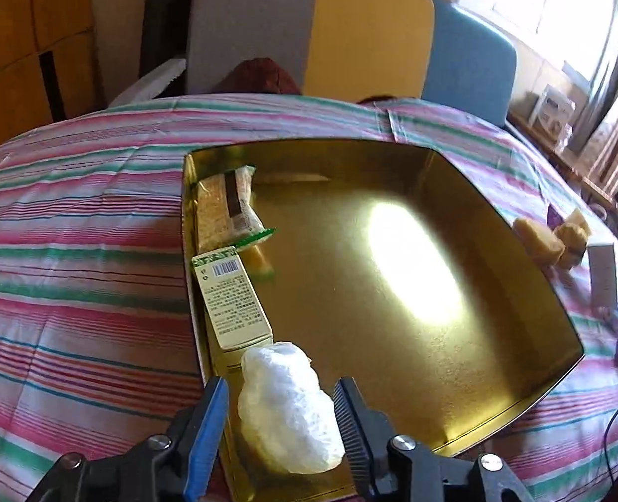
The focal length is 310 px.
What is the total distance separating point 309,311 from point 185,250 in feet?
0.318

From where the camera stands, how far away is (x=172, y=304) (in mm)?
206

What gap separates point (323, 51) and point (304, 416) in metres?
0.998

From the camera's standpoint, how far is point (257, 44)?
31.47 inches

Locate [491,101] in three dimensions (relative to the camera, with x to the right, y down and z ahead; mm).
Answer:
(678, -583, 895)

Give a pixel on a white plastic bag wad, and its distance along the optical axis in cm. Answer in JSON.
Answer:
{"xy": [287, 416], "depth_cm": 12.1}

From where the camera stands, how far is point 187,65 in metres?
0.820

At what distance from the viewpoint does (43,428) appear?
119 millimetres

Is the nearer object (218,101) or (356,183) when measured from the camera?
(356,183)

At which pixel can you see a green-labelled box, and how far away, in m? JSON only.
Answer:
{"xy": [233, 304], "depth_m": 0.174}

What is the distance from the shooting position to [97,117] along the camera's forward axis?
0.421 m

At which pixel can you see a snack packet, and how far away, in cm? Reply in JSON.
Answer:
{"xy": [223, 204], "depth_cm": 23.3}

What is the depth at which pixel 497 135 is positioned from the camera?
509mm

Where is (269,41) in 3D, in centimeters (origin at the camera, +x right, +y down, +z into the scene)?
(-10.2, -67.0, 79.5)

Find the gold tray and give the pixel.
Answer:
[530, 393]

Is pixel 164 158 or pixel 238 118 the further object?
pixel 238 118

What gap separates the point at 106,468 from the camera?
0.053m

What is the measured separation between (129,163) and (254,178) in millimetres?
169

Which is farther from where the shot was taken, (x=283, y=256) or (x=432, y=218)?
(x=432, y=218)

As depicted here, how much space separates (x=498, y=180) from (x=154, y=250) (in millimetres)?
540

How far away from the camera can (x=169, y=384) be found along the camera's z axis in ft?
0.539
